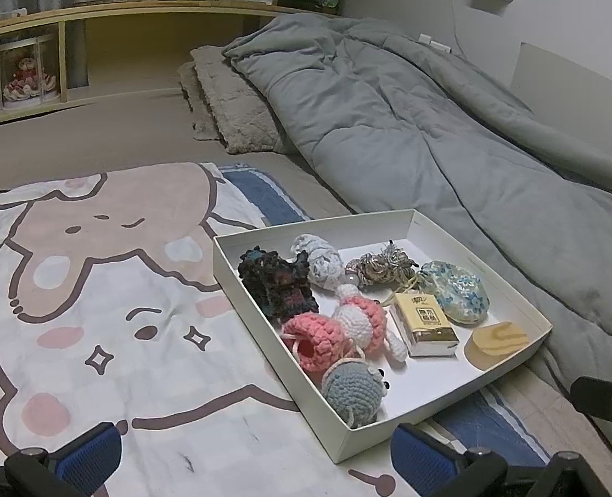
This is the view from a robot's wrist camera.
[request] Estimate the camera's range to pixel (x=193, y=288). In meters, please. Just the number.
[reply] 0.442
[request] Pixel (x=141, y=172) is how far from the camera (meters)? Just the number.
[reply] 0.646
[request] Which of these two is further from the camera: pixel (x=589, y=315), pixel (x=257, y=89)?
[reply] pixel (x=257, y=89)
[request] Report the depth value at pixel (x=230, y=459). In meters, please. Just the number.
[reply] 0.274
